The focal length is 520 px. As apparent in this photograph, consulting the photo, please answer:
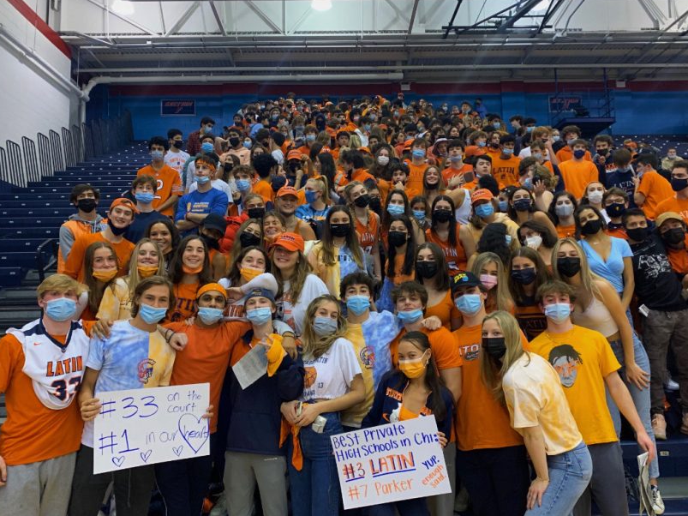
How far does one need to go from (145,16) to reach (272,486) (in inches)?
868

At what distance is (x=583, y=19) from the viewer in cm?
2068

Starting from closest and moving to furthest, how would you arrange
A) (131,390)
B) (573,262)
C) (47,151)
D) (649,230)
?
(131,390)
(573,262)
(649,230)
(47,151)

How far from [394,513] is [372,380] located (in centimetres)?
88

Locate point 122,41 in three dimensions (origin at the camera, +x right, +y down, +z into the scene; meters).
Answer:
(-8.55, -8.34, 20.28)

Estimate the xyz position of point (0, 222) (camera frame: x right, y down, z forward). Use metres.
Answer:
(-6.91, -0.71, 10.59)

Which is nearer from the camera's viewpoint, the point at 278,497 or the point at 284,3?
the point at 278,497

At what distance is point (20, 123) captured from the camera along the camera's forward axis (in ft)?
54.9

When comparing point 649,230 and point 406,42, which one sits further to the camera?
point 406,42

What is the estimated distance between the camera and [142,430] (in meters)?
3.41

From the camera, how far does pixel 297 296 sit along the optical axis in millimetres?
4251

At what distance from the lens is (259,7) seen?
68.7 ft

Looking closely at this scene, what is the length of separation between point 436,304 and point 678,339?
2.29m

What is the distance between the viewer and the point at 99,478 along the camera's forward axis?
339cm

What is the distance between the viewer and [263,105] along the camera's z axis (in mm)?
21288

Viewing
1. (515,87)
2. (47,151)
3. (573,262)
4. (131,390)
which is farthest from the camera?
(515,87)

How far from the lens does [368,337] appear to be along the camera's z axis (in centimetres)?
387

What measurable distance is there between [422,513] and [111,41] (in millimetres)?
21835

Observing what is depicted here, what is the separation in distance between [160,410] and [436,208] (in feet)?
11.0

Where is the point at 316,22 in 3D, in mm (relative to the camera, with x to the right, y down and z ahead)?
(-1093, -9423, 20955)

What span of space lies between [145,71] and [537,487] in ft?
77.7

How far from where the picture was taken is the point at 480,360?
3.51 metres

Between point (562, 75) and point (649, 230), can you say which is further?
point (562, 75)
